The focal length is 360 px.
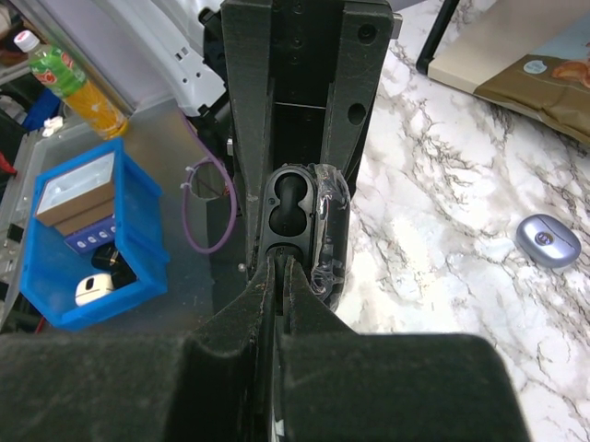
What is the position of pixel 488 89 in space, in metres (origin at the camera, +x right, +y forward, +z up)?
(0.259, 0.487, 0.181)

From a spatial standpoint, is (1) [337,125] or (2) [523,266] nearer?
(1) [337,125]

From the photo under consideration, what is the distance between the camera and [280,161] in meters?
0.212

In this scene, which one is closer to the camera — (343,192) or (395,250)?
(343,192)

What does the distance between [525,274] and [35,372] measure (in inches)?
18.16

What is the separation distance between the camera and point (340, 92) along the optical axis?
161mm

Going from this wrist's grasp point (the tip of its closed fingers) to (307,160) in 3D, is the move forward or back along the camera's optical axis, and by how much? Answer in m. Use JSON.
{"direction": "forward", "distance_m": 0.063}

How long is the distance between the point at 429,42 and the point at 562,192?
0.300 m

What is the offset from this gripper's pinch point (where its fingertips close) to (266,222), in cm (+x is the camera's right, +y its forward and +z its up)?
(-0.7, 1.0, 2.0)

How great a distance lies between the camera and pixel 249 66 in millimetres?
159

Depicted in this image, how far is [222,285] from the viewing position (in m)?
0.498

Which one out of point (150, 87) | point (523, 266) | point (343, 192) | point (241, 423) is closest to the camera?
point (241, 423)

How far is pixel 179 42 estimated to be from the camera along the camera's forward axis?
41.6cm

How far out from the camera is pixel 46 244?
1.662ft

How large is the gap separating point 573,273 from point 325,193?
0.380m

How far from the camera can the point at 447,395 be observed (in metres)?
0.030

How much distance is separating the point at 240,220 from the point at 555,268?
402 millimetres

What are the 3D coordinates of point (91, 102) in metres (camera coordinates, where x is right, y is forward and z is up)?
(-0.382, 0.665, 0.223)

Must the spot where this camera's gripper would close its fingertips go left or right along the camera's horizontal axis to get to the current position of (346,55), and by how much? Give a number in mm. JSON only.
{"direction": "right", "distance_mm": 27}

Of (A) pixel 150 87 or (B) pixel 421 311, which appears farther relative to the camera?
(A) pixel 150 87

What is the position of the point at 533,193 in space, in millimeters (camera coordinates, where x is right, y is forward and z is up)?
(290, 440, 36)

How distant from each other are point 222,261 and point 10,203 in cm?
53.6

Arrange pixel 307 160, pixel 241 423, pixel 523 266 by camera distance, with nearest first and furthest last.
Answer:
pixel 241 423 < pixel 307 160 < pixel 523 266

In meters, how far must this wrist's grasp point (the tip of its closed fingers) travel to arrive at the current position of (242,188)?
0.061

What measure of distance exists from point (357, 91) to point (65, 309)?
50.9 cm

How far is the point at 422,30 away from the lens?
25.21 inches

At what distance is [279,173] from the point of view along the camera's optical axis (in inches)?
6.33
